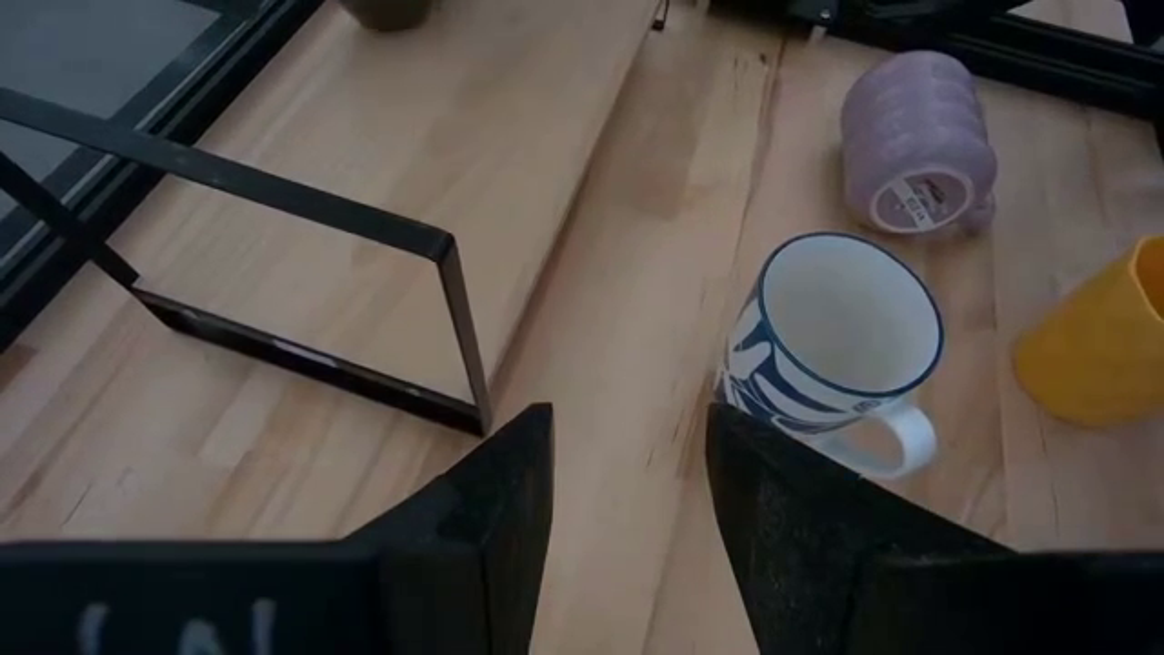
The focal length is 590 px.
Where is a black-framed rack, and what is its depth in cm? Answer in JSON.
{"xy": [142, 148], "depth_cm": 18.0}
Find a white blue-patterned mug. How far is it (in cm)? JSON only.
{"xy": [833, 346], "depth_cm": 25.5}
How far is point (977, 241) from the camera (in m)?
0.435
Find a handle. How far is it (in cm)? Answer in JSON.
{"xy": [906, 421], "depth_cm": 25.0}
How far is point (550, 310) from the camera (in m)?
0.374
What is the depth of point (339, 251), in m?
0.328
